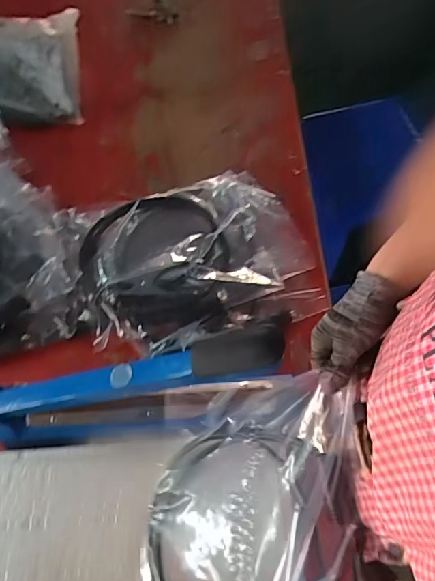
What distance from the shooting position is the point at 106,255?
73.0cm

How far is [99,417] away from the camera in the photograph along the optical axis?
535 millimetres

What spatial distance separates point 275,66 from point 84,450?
0.803 m

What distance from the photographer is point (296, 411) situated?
483 millimetres

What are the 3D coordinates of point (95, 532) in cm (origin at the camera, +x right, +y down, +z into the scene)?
(-14.0, 27.9, 48.0)

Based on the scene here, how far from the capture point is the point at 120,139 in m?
0.870

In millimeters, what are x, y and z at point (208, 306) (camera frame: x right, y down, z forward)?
(-14, 30, 663)

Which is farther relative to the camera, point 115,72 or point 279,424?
point 115,72

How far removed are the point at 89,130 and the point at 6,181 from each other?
0.675ft

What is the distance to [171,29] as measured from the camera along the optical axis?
3.335 feet

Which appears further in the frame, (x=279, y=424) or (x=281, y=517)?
(x=279, y=424)

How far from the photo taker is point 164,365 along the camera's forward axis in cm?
45.0

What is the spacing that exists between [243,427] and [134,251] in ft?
1.126

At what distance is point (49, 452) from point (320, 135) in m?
0.991

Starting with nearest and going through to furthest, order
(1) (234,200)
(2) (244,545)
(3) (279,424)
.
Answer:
1. (2) (244,545)
2. (3) (279,424)
3. (1) (234,200)

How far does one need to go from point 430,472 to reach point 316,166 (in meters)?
1.032

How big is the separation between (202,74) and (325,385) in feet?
2.360

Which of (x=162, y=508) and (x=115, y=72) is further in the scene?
(x=115, y=72)

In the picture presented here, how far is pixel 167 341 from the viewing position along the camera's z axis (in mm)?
637

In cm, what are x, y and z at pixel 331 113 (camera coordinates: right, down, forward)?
(27.7, -41.7, 117.3)

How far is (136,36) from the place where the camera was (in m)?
1.005

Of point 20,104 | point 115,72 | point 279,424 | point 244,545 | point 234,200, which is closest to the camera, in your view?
point 244,545

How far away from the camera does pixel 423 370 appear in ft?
0.963
